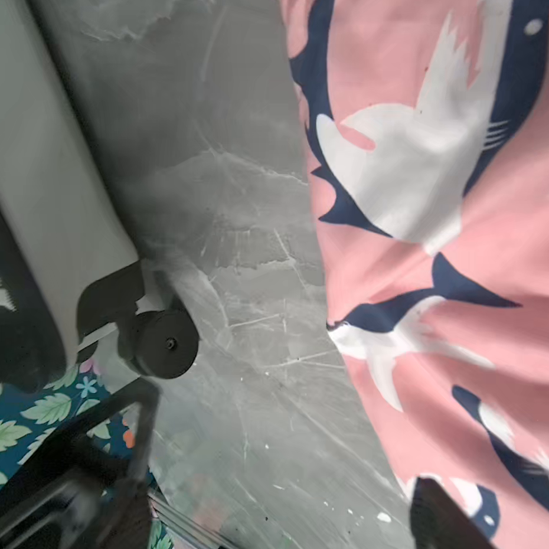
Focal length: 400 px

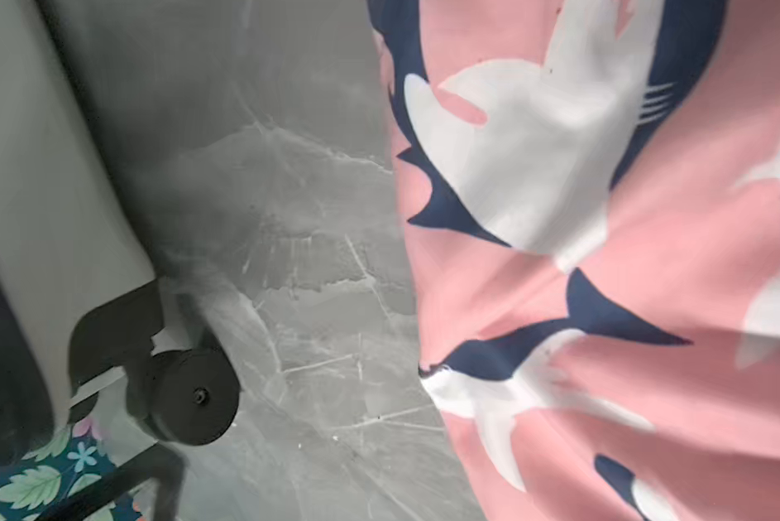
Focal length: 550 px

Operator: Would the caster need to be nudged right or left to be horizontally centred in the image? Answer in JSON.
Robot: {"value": "right"}
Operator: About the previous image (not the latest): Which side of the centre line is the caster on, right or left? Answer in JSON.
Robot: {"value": "left"}
